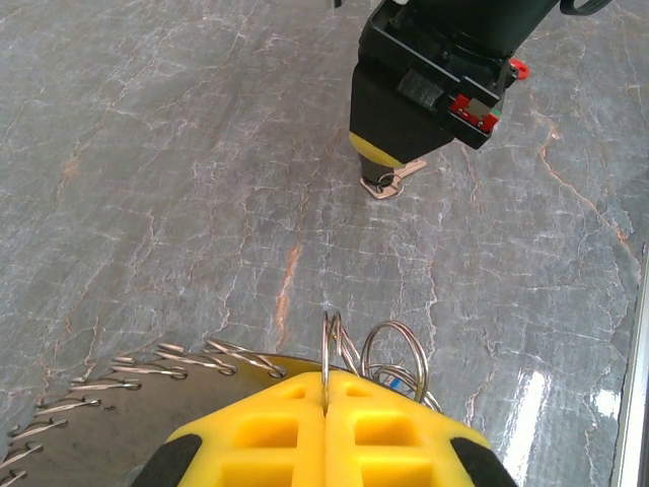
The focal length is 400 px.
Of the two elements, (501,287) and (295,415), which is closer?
(295,415)

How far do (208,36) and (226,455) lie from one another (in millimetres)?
389

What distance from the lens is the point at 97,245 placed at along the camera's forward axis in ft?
0.784

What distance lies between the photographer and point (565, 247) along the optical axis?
0.835 feet

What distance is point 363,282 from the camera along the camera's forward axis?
0.234m

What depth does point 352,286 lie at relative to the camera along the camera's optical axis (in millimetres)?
232

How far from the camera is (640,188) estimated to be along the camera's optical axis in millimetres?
286

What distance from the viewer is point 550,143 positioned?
307 mm

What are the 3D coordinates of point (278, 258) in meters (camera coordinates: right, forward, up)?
(-0.025, 0.240, -0.008)

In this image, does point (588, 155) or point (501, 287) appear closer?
point (501, 287)

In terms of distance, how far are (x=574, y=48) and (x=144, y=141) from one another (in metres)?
0.403

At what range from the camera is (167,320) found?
0.708 feet

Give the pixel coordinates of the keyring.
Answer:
[326, 355]

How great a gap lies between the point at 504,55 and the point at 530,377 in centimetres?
15.9

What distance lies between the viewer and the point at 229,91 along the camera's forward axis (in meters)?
0.323

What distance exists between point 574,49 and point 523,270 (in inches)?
10.88

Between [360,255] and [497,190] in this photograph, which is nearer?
[360,255]

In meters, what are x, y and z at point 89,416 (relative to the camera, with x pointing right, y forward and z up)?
(-0.096, 0.166, -0.072)
